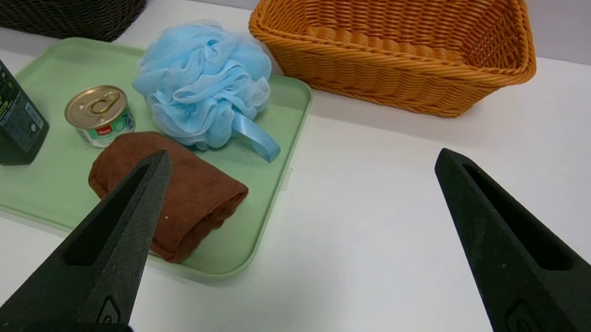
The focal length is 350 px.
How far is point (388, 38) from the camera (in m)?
0.48
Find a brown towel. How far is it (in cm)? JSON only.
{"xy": [203, 196], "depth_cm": 28.0}
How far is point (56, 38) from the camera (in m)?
0.51
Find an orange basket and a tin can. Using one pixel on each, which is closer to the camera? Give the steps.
Orange basket: at (412, 45), depth ≈ 47.5 cm
Tin can: at (99, 116), depth ≈ 36.3 cm
Depths: 36.3 < 47.5
Closer to the camera: tin can
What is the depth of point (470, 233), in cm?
9.6
